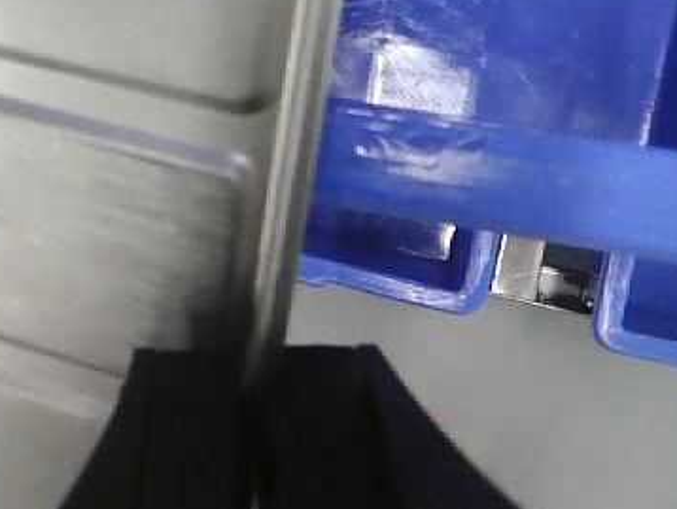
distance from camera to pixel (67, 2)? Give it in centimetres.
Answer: 12 centimetres.
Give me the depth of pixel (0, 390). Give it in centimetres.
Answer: 13 centimetres.
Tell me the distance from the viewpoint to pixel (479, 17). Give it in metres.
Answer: 0.33 metres.
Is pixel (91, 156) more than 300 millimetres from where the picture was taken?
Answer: No.
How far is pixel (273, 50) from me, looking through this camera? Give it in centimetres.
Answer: 12 centimetres.
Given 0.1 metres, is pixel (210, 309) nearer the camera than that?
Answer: No.
